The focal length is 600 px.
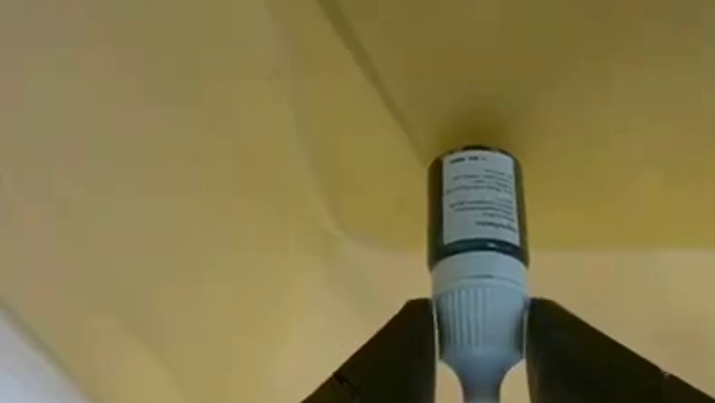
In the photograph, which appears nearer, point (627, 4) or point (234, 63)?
point (627, 4)

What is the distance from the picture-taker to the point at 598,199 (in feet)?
0.412

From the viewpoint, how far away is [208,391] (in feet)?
0.692

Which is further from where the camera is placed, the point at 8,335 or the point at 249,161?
the point at 8,335

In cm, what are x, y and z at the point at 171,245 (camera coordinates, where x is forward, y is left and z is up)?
(16.0, 4.7, -1.2)

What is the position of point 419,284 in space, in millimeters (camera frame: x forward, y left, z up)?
(154, -17, -21)

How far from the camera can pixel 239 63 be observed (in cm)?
12.0

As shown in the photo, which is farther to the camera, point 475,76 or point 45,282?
point 45,282

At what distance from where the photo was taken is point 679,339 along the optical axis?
15.1 centimetres

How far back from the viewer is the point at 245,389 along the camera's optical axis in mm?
206

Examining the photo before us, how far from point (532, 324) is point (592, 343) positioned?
0.017 m

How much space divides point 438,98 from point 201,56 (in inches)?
1.81

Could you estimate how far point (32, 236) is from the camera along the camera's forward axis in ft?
0.549

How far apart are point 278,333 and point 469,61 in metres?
0.106

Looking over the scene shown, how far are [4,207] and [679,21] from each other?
0.523 feet

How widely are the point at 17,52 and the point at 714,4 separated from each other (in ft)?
0.427

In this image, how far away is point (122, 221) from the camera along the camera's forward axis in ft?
0.516

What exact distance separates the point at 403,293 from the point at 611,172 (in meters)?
0.064

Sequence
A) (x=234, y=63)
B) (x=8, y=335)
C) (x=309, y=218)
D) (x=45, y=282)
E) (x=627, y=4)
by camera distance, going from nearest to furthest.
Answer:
(x=627, y=4) < (x=234, y=63) < (x=309, y=218) < (x=45, y=282) < (x=8, y=335)

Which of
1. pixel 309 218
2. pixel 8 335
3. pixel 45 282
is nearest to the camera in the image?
pixel 309 218

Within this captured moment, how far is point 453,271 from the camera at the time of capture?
3.98 inches

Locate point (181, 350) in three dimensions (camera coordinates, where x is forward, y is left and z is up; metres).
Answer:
(0.196, 0.055, -0.047)

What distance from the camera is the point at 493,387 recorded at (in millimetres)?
98
